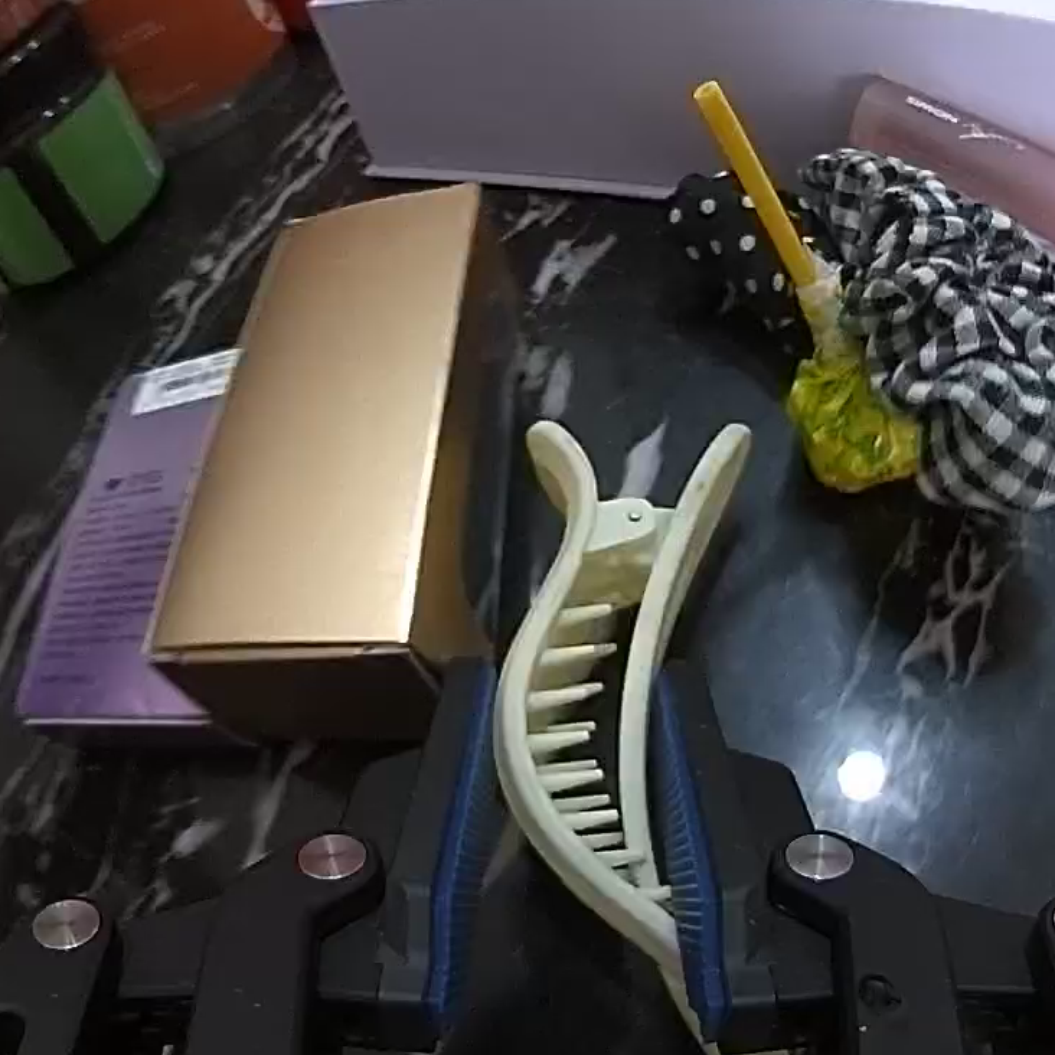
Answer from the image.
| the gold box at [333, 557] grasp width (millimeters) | 50 |
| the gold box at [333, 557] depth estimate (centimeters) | 11.9 |
